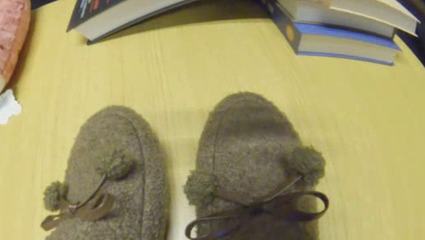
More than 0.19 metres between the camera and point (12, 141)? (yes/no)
yes
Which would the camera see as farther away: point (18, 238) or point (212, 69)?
point (212, 69)
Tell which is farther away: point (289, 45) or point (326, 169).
point (289, 45)
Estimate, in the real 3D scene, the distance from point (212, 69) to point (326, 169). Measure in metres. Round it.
0.16 metres
